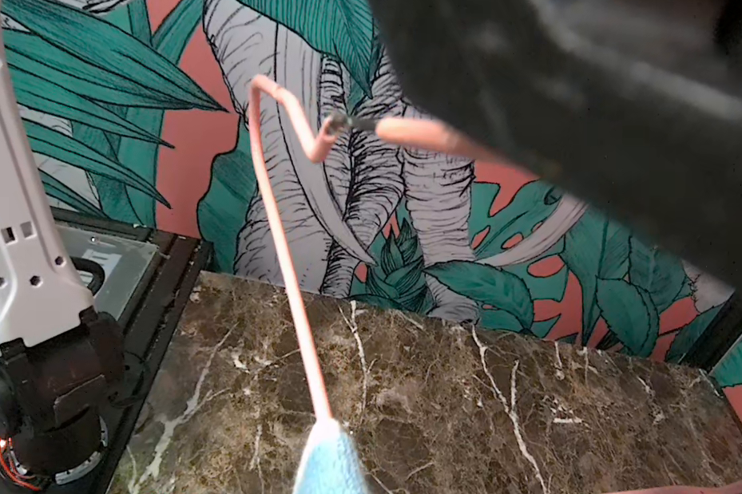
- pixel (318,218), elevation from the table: 71 mm
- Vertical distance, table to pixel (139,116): 138 mm
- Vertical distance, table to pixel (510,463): 0 mm
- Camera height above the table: 432 mm
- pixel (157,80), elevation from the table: 182 mm
